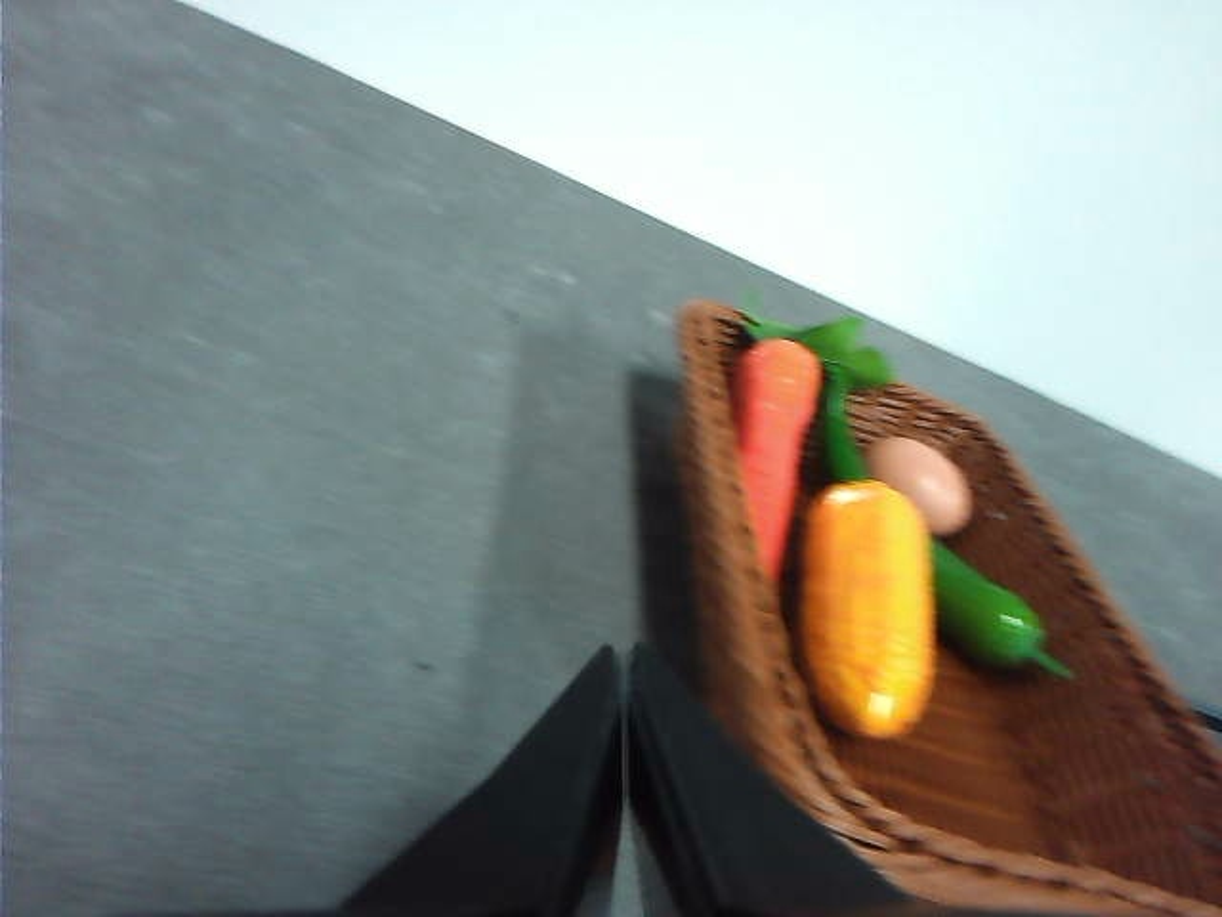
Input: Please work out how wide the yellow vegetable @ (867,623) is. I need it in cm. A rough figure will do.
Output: 5
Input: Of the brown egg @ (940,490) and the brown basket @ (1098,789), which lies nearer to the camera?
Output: brown basket
